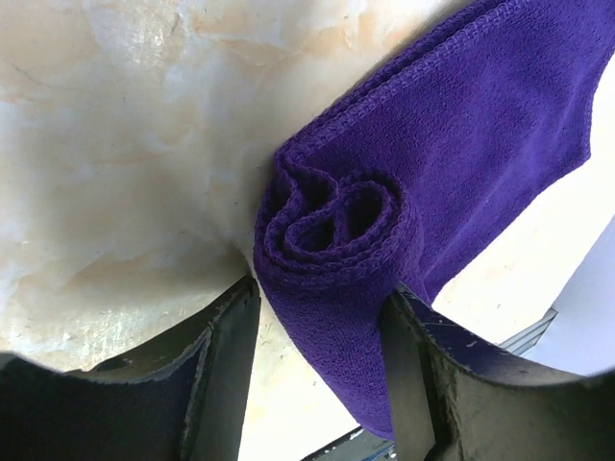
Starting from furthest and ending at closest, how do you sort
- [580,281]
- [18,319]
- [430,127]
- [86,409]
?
[580,281] → [430,127] → [18,319] → [86,409]

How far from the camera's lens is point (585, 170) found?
0.354m

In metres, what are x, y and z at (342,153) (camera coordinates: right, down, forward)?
(0.012, -0.026, 0.137)

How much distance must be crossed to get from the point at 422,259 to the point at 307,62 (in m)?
0.119

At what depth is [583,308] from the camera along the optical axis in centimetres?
67.3

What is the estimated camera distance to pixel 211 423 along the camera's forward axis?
8.4 cm

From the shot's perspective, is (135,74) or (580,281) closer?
(135,74)

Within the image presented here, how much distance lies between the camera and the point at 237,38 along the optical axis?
0.334 ft

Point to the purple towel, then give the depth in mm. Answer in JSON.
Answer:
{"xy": [478, 126], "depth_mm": 172}

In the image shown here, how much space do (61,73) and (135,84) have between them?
1.4cm

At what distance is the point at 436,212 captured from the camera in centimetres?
18.8

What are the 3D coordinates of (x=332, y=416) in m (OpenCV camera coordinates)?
(0.017, 0.125, 0.279)

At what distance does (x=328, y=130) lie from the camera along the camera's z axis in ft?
0.423

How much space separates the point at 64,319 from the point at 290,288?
2.44 inches

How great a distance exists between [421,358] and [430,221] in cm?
11.2

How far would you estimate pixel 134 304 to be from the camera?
0.125 meters

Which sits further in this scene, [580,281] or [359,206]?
[580,281]

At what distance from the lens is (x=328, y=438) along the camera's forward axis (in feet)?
0.971
